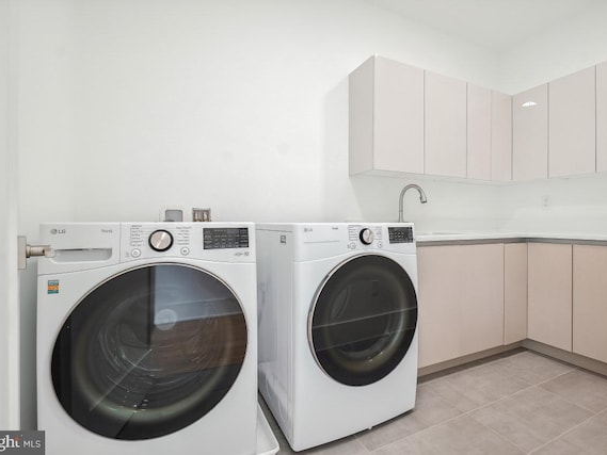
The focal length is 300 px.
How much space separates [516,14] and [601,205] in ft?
5.33

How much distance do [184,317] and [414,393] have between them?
3.77 ft

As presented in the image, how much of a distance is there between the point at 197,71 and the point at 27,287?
4.37 ft

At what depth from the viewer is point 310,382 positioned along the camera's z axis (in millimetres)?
1202

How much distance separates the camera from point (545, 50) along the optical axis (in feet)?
8.28

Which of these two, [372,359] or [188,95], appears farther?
[188,95]

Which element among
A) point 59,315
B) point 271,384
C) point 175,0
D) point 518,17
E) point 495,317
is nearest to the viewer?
point 59,315

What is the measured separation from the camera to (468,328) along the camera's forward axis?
6.16 ft

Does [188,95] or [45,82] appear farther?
[188,95]

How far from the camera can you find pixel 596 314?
1761mm

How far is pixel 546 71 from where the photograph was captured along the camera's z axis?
99.1 inches

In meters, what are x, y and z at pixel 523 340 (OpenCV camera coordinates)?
(1.66, 0.85, 2.22)

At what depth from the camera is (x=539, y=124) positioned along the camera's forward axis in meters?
2.31

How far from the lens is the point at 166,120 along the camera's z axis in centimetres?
168

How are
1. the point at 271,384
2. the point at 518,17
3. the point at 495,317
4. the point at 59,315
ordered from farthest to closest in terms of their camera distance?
1. the point at 518,17
2. the point at 495,317
3. the point at 271,384
4. the point at 59,315

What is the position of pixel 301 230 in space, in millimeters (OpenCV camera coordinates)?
(-7, 13, 1199)

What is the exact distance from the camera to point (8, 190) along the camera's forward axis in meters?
0.43

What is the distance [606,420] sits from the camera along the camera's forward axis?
137 cm

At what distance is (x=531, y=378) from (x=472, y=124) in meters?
1.77

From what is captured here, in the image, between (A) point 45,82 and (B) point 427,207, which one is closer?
(A) point 45,82

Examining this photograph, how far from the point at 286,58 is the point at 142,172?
45.5 inches

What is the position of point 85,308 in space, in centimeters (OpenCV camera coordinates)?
(-68, 25, 96)

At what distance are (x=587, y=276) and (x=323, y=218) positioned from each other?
1678mm
